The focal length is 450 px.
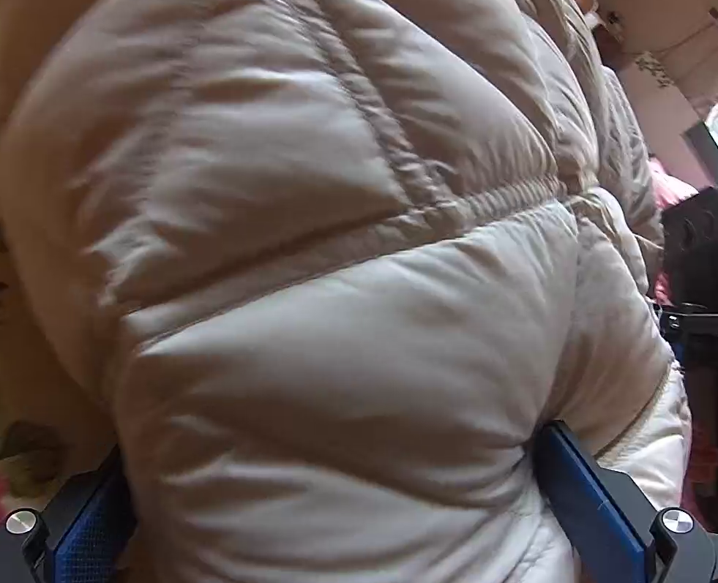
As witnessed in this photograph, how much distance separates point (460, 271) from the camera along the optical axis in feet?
0.281

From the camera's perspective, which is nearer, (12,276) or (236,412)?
(236,412)

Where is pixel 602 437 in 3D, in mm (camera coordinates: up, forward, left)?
(-46, 123, -77)

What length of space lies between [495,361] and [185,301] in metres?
0.061

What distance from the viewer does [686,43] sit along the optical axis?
2071 mm

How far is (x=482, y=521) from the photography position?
0.288ft

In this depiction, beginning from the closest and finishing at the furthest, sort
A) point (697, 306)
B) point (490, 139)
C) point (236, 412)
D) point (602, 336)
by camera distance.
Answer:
point (236, 412) → point (490, 139) → point (602, 336) → point (697, 306)

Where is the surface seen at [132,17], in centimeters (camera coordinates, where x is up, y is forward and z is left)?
(5.7, 7.2, 4.7)

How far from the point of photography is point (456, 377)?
0.084m

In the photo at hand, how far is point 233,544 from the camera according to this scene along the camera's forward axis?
7.1 cm

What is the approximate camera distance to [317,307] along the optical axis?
76 millimetres

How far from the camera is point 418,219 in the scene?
0.084m

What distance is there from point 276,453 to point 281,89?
0.065 metres

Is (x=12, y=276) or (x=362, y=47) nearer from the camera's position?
(x=362, y=47)

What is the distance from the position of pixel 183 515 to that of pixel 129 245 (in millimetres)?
50

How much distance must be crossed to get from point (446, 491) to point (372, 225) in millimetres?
55

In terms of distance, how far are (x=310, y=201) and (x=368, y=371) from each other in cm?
3.1

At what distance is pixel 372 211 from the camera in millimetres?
81

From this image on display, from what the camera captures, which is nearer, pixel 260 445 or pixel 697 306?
pixel 260 445

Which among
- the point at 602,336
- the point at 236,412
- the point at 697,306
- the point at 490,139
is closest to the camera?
the point at 236,412

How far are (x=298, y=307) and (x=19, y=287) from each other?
122 mm

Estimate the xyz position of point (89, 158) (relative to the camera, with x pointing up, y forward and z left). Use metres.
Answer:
(0.026, 0.075, 0.053)

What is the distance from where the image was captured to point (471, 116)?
91mm
